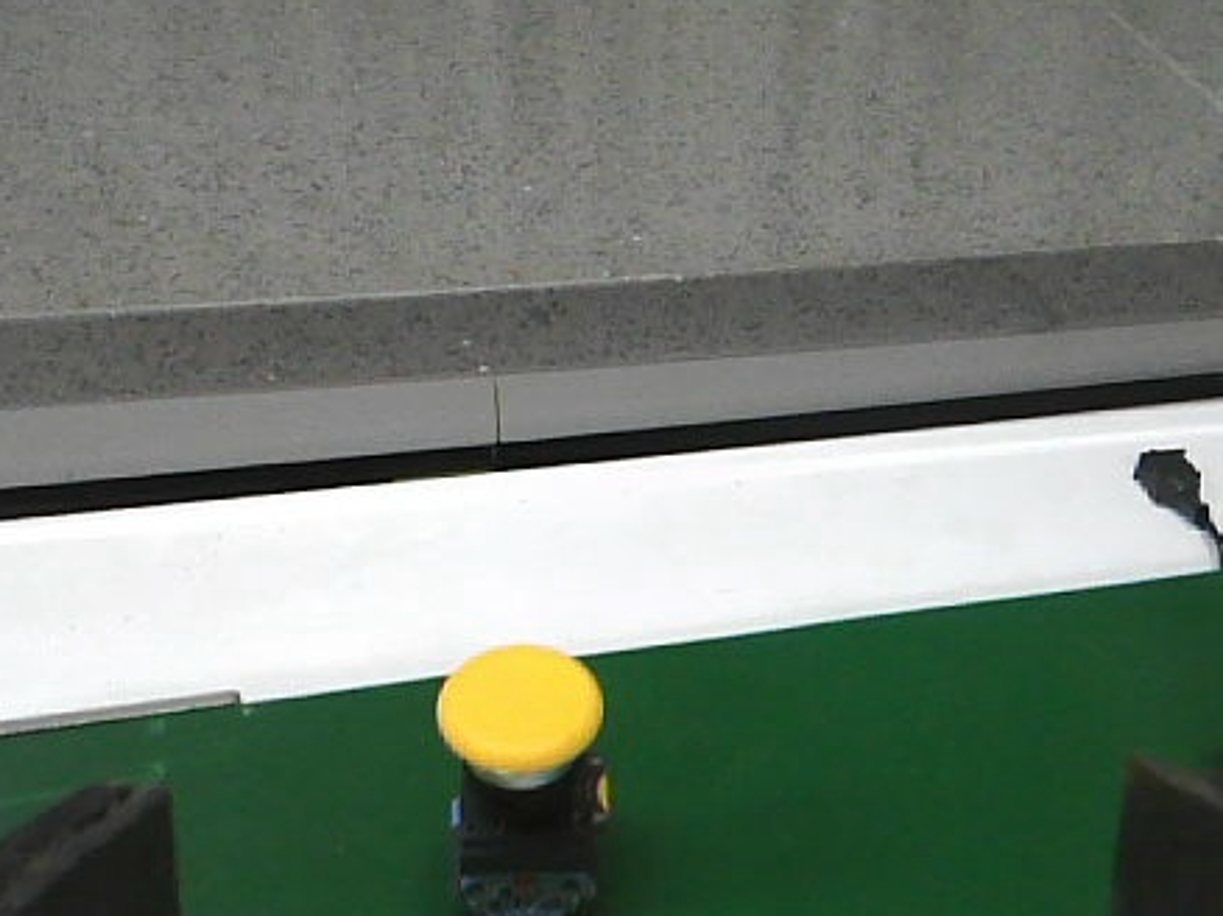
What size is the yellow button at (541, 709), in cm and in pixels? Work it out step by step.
Physical size: about 3.8 cm
Edges: (439, 709), (601, 709)
Size in the image = 601 - 439 = 162 px
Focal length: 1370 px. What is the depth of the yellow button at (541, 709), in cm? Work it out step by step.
Distance from the camera = focal length * physical size / size in the image = 1370 * 3.8 / 162 = 32.1 cm
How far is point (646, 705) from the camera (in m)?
0.415
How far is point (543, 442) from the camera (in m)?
0.611
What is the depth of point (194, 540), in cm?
56.0
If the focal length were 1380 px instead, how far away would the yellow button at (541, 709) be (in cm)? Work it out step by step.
Distance from the camera = focal length * physical size / size in the image = 1380 * 3.8 / 162 = 32.4 cm
